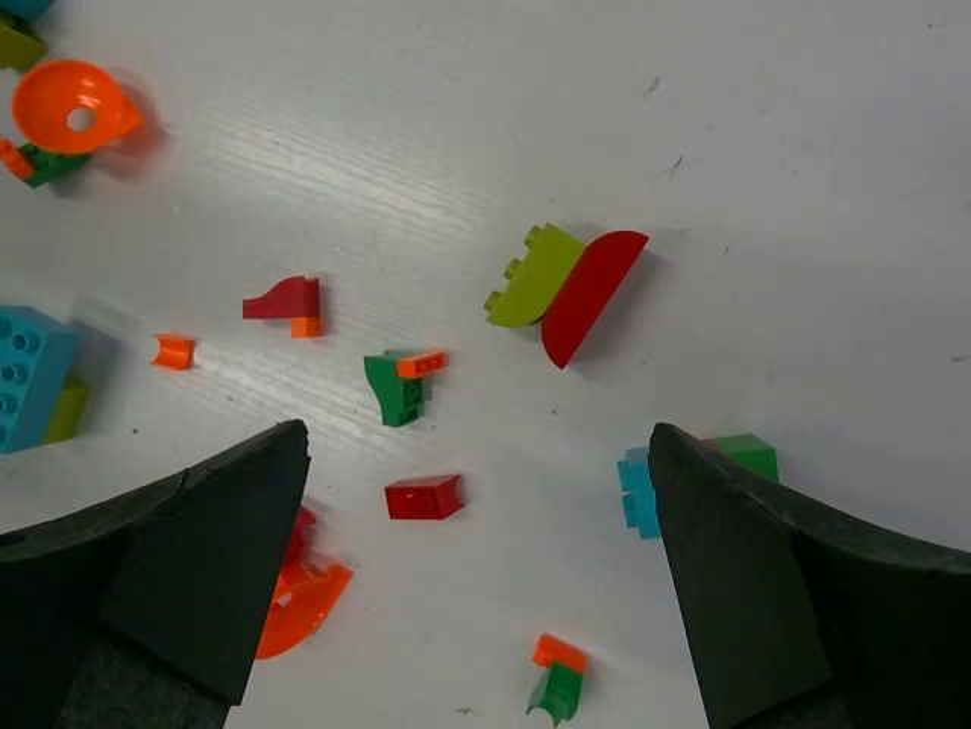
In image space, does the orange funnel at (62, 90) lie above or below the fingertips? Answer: above
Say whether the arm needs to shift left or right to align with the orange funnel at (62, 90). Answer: left
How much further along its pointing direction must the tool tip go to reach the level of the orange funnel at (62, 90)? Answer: 7.8 in
